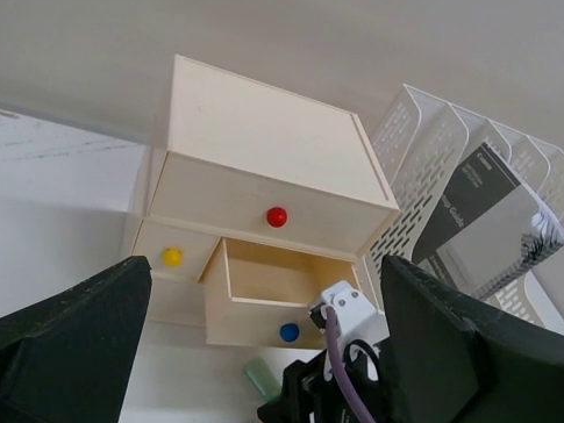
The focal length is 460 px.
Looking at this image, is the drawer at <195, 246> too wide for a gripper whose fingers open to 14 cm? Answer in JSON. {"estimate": false}
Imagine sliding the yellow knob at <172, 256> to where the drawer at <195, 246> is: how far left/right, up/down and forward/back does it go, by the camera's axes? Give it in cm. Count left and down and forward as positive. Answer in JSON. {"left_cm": -2.2, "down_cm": -0.9, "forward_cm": 0.4}
